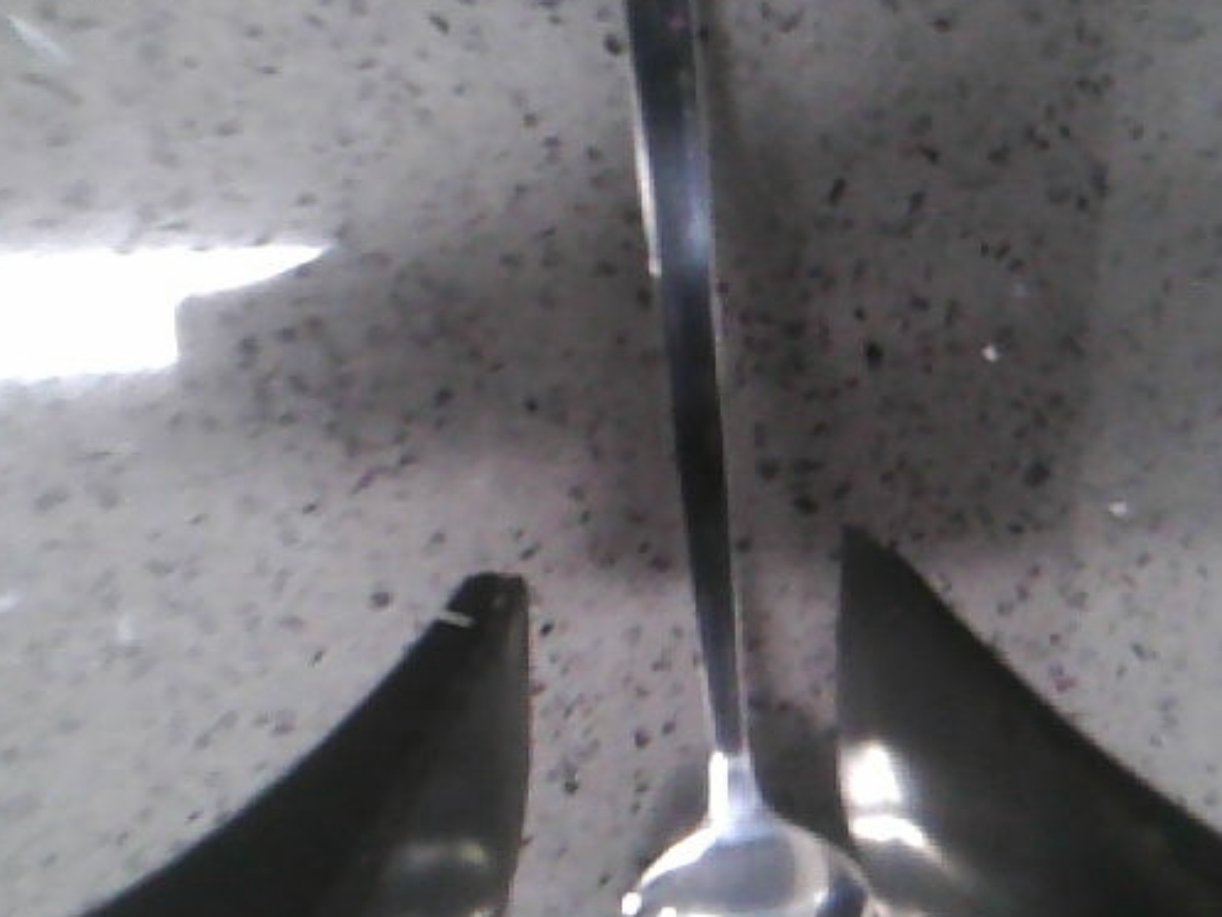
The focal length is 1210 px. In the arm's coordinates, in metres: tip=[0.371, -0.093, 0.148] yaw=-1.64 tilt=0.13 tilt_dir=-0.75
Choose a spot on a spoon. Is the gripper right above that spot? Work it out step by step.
Spoon: pixel (751, 883)
Going straight down, the gripper lands at: (671, 515)
Error right in the picture ≈ 0.010 m
Error up in the picture ≈ -0.055 m
Picture right, in the arm's axes = (cos(yaw), sin(yaw)) = (cos(-1.64), sin(-1.64)) = (-0.069, -0.998)
Picture up, in the arm's axes = (-sin(yaw), cos(yaw)) = (0.998, -0.069)
Move = error right · picture right + error up · picture up = 0.010 · (-0.069, -0.998) + (-0.055) · (0.998, -0.069) = (-0.056, -0.006) m
Goal = tip + move = (0.371, -0.093) + (-0.056, -0.006) = (0.315, -0.099) m
Length of the move = √((-0.056)² + (-0.006)²) = 0.056 m
Lined up (within 0.02 m)? 0.056 ≥ 0.02, so no
